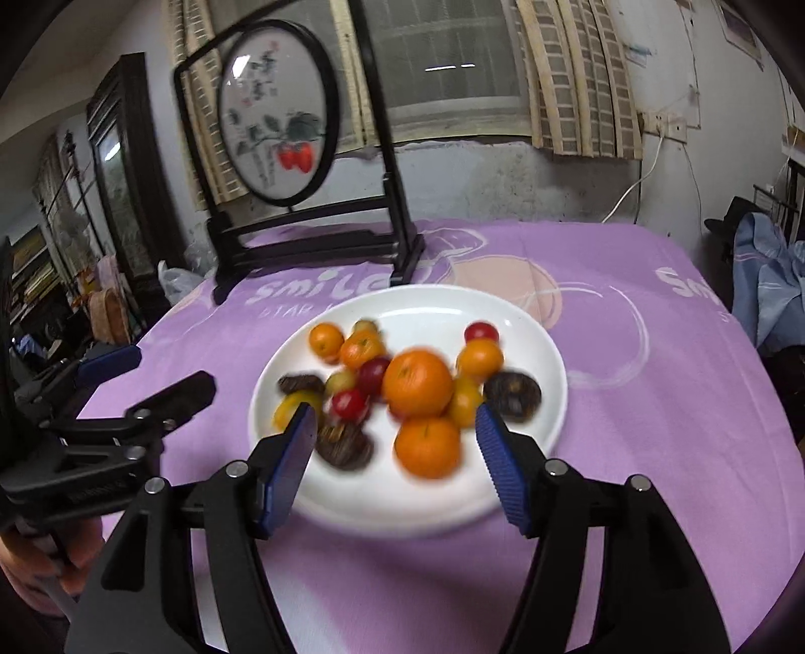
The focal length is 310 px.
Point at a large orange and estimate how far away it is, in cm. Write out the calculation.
Pixel: (418, 385)
Edge pixels: (382, 387), (452, 378)
Span in pixels = sqrt((452 - 382)^2 + (387 - 378)^2) = 71 px
True span ≈ 4.5 cm
Distance from the camera = focal length * true span / span in pixels = 310 * 4.5 / 71 = 19.6 cm
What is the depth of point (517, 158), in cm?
80.1
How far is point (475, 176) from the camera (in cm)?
88.2
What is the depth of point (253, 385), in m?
0.299
